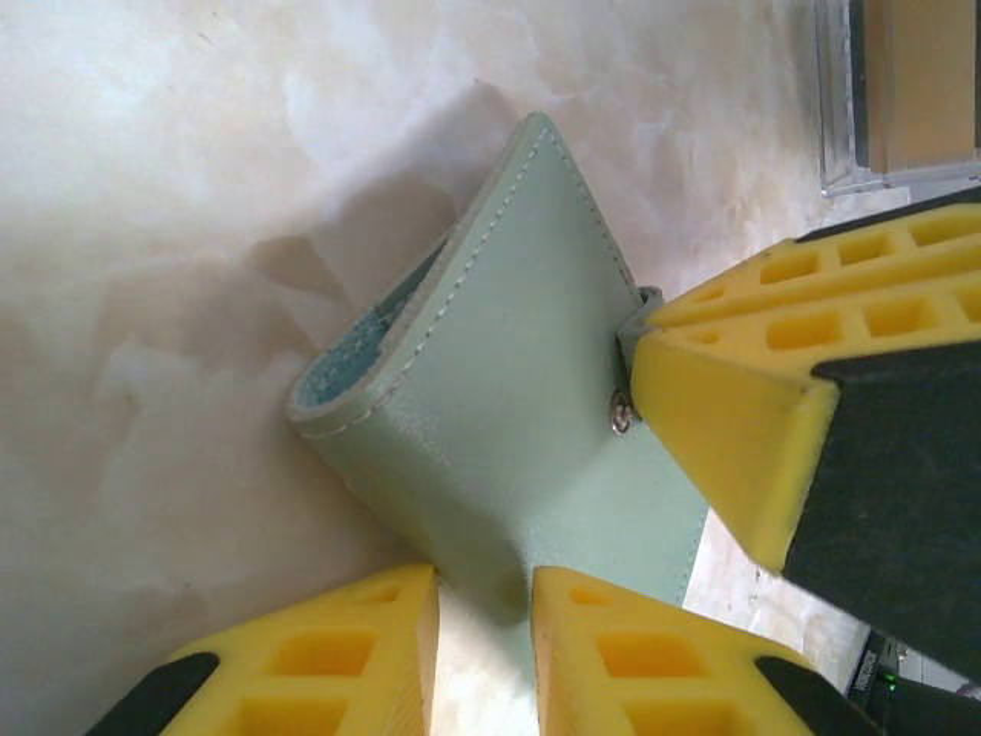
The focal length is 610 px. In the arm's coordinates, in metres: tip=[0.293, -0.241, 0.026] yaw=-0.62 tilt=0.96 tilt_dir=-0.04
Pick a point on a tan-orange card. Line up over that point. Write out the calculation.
Tan-orange card: pixel (920, 78)
Spot straight below the gripper: (485, 593)
Offset right in the picture ≈ 0.250 m
Offset up in the picture ≈ 0.165 m
Picture right, in the arm's axes = (cos(yaw), sin(yaw)) = (cos(-0.62), sin(-0.62)) = (0.814, -0.581)
Picture up, in the arm's axes = (-sin(yaw), cos(yaw)) = (0.581, 0.814)
Move = offset right × picture right + offset up × picture up = 0.250 × (0.814, -0.581) + 0.165 × (0.581, 0.814) = (0.299, -0.011) m
Goal = tip + move = (0.293, -0.241) + (0.299, -0.011) = (0.592, -0.252) m
Length of the move = √(0.299² + (-0.011)²) = 0.299 m
Lined up to begin with (within 0.02 m)? 0.299 ≥ 0.02, so no
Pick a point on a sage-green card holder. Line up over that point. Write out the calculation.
Sage-green card holder: pixel (491, 416)
Spot straight below the gripper: (485, 593)
Offset right in the picture ≈ -0.005 m
Offset up in the picture ≈ 0.027 m
Picture right, in the arm's axes = (cos(yaw), sin(yaw)) = (cos(-0.62), sin(-0.62)) = (0.814, -0.581)
Picture up, in the arm's axes = (-sin(yaw), cos(yaw)) = (0.581, 0.814)
Move = offset right × picture right + offset up × picture up = -0.005 × (0.814, -0.581) + 0.027 × (0.581, 0.814) = (0.012, 0.025) m
Goal = tip + move = (0.293, -0.241) + (0.012, 0.025) = (0.305, -0.216) m
Length of the move = √(0.012² + 0.025²) = 0.028 m
Lined up to begin with (within 0.02 m)? 0.028 ≥ 0.02, so no
